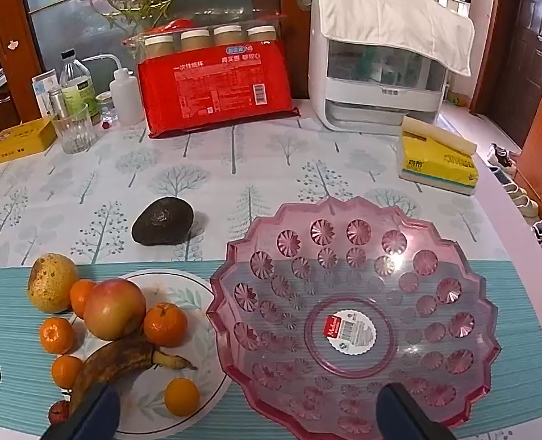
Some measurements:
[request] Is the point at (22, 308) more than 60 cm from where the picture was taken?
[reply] Nope.
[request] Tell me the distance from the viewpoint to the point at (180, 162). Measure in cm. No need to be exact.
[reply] About 58 cm.
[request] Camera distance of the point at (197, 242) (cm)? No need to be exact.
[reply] About 44 cm.
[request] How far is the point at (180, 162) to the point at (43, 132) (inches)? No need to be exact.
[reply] About 15 in.
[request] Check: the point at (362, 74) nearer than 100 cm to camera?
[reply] Yep.
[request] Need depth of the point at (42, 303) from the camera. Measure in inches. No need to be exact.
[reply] About 13 in.
